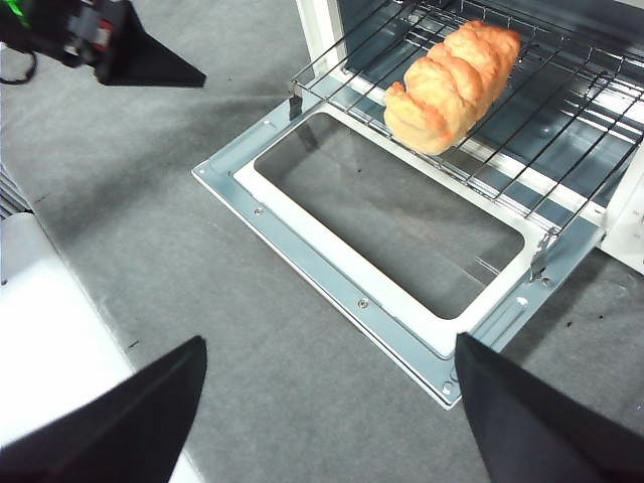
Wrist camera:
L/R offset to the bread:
Right: 7.9 centimeters
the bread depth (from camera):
29.4 centimeters
